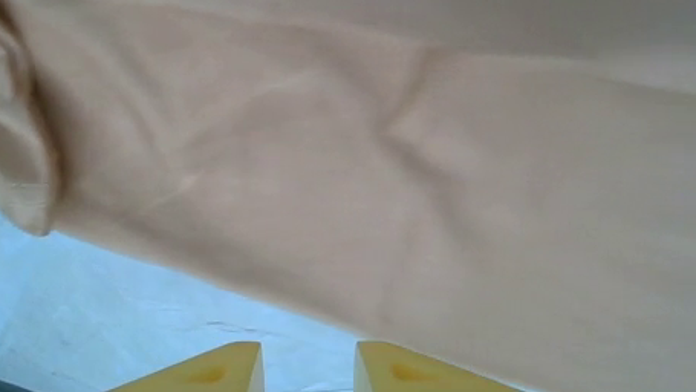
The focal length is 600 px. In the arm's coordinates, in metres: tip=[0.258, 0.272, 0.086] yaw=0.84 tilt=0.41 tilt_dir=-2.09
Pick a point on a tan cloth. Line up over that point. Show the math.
Tan cloth: pixel (396, 83)
Going straight down, the gripper lands at: (420, 140)
Offset right in the picture ≈ -0.007 m
Offset up in the picture ≈ 0.015 m
Picture right, in the arm's axes = (cos(yaw), sin(yaw)) = (cos(0.84), sin(0.84)) = (0.667, 0.745)
Picture up, in the arm's axes = (-sin(yaw), cos(yaw)) = (-0.745, 0.667)
Move = offset right × picture right + offset up × picture up = -0.007 × (0.667, 0.745) + 0.015 × (-0.745, 0.667) = (-0.016, 0.005) m
Target = tip + move = (0.258, 0.272) + (-0.016, 0.005) = (0.242, 0.277) m
Distance to move = √((-0.016)² + 0.005²) = 0.017 m
Lined up already (within 0.02 m)? 0.017 < 0.02, so yes
